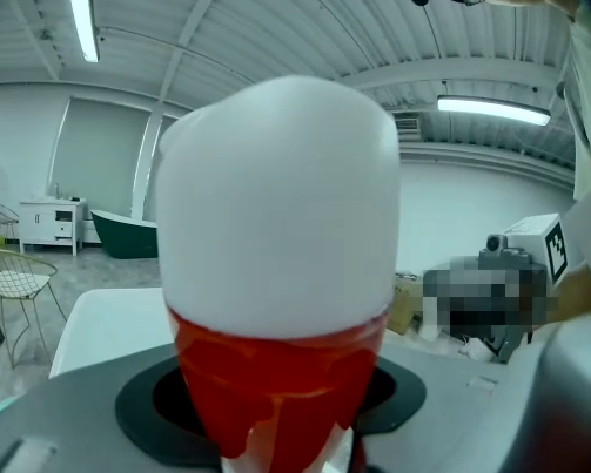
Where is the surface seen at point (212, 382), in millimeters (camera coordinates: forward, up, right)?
(82, -93, -51)

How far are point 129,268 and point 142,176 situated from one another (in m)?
1.65

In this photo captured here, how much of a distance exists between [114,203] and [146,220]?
2.076ft

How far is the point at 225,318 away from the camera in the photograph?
0.283 ft

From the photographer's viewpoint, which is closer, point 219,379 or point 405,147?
point 219,379

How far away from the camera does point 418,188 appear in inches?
105.95

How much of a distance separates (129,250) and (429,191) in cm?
467.8

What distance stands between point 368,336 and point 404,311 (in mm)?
2353

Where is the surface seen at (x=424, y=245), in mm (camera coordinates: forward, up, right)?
(2575, -106, 2070)

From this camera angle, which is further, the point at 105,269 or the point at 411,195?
the point at 411,195

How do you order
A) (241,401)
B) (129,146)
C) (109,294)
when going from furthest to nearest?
(129,146), (109,294), (241,401)

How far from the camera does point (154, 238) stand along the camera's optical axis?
2172mm

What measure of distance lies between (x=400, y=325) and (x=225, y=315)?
248.6 cm

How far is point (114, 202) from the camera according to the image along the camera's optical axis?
2057 mm

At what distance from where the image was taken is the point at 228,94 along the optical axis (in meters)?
2.31

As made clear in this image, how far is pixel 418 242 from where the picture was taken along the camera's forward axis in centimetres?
264.1

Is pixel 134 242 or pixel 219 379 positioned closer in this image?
pixel 219 379

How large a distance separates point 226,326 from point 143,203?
3.58 m

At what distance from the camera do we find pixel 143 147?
7.289 ft

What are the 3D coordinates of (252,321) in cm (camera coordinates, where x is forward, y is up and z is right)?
(8.7, -4.6, -2.3)

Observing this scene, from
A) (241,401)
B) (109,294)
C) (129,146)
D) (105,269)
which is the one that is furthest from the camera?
(129,146)

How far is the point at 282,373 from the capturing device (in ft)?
0.28

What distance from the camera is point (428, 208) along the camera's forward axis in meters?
2.59
